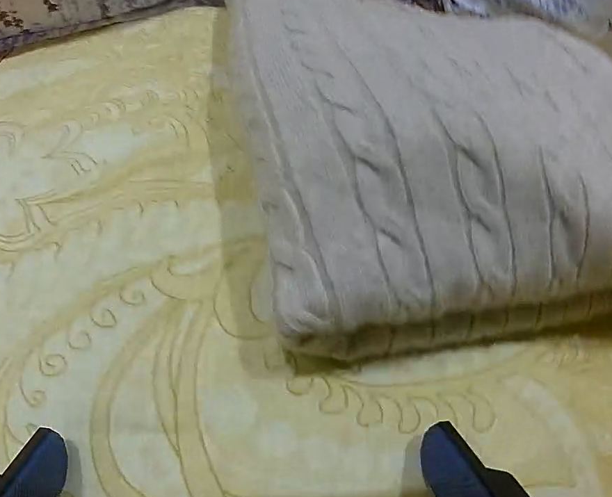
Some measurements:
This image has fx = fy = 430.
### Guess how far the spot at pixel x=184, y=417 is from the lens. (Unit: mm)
107 mm

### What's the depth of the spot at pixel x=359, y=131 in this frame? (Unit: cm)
11.0 cm

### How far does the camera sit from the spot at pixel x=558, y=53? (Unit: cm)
20.2 cm

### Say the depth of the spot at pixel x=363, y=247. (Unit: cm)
10.1 cm

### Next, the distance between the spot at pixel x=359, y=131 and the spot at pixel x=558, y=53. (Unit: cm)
18.6 cm

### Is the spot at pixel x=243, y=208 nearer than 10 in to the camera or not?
yep

